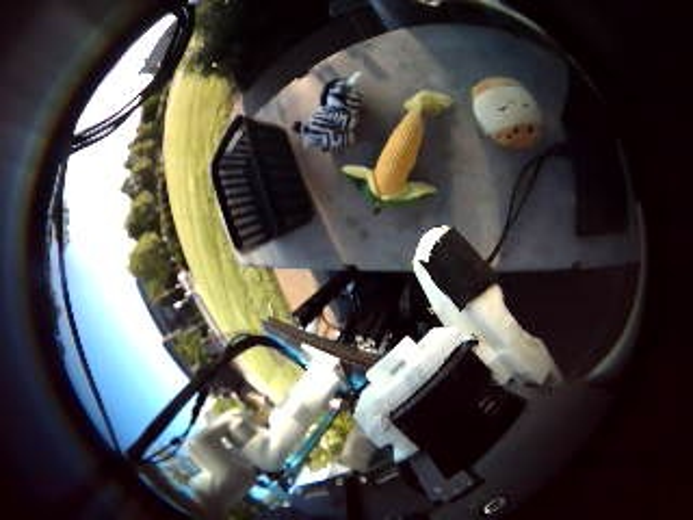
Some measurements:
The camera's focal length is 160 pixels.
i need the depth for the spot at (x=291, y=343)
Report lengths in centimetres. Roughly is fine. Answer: 47 centimetres.
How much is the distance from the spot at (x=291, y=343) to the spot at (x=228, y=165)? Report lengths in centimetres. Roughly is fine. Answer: 66 centimetres.
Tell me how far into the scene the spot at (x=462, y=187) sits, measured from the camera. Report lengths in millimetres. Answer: 256 millimetres.
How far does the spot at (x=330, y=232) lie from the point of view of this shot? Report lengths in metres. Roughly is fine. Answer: 0.46 metres.
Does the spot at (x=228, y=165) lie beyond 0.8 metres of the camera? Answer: No.
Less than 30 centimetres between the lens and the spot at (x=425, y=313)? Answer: No.
